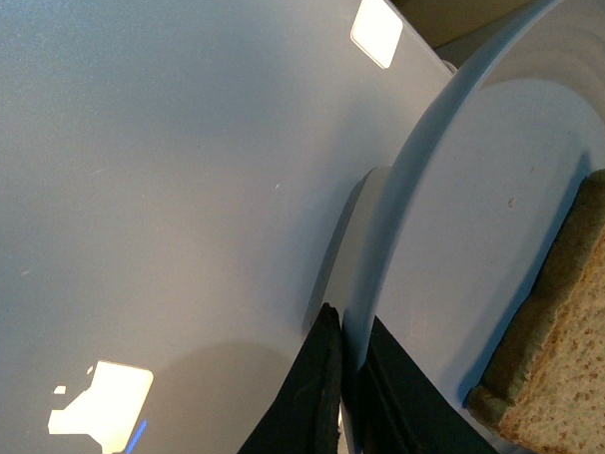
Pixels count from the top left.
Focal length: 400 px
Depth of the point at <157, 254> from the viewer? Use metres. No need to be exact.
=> The depth is 0.36 metres.
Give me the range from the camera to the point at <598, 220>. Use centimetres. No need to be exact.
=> It's about 14 centimetres away.
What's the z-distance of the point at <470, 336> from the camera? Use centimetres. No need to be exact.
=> Approximately 14 centimetres.
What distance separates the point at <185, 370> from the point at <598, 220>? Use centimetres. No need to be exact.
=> Roughly 35 centimetres in a straight line.
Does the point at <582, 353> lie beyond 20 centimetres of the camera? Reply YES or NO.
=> NO
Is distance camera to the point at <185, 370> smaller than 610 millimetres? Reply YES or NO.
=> YES
